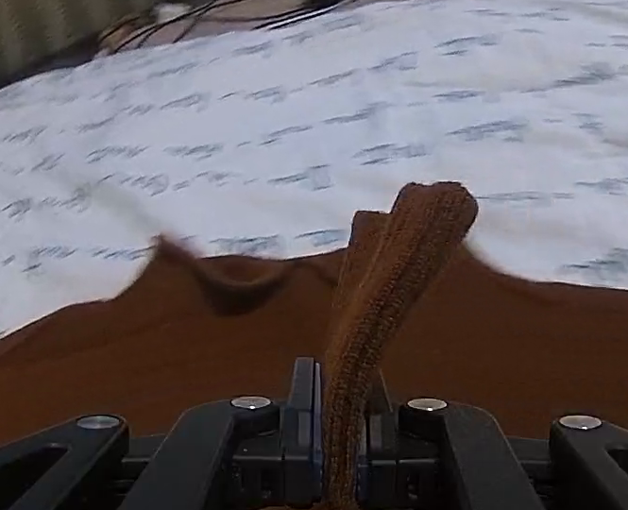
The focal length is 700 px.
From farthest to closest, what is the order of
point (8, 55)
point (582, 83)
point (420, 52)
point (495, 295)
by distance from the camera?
point (8, 55), point (420, 52), point (582, 83), point (495, 295)

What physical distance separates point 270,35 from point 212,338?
0.36 meters

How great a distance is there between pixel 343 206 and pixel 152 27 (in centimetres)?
77.0

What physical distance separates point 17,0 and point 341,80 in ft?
2.30

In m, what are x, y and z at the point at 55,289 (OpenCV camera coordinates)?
(-0.143, 0.020, 0.372)

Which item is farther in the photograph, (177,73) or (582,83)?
(177,73)

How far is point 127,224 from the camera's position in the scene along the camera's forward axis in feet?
1.35

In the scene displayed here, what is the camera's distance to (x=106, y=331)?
32.6 centimetres

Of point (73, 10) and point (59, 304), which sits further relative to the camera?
point (73, 10)

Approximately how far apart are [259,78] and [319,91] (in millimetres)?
61

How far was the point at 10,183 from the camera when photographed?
0.49 metres

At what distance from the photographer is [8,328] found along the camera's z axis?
0.35 metres

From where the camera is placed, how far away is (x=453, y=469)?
82 millimetres

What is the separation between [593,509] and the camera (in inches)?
2.85

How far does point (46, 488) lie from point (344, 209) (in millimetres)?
315

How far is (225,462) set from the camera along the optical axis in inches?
3.38

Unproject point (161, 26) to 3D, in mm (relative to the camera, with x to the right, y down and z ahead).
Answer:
(-226, -332, 980)

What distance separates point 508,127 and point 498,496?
0.36m

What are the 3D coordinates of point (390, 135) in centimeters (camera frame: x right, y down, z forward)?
(4.7, -7.4, 43.0)

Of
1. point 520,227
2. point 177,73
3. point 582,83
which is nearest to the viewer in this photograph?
point 520,227

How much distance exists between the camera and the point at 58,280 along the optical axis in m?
0.38

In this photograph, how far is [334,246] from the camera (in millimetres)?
353
